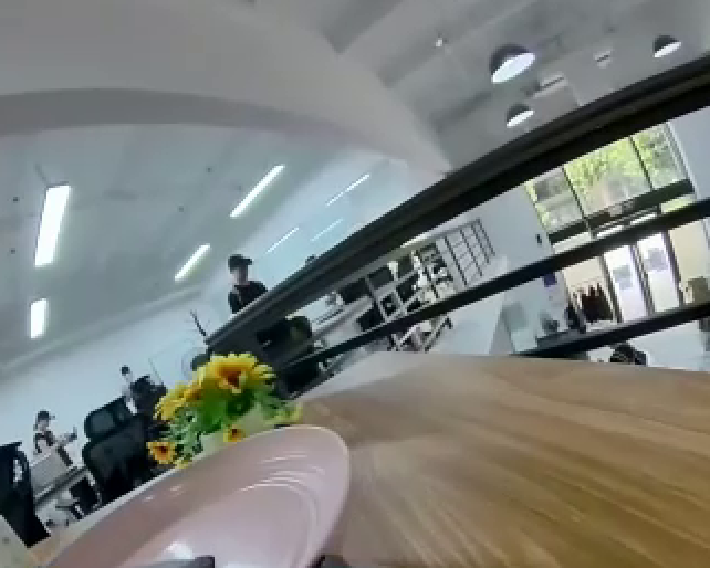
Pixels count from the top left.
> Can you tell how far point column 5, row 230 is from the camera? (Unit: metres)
2.530 m
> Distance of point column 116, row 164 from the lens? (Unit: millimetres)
3279 mm
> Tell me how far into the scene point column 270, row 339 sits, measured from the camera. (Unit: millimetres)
1530 mm
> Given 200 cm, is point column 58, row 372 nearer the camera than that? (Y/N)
N
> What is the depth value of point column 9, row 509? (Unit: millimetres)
512 mm
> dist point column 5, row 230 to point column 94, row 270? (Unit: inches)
74.0 in
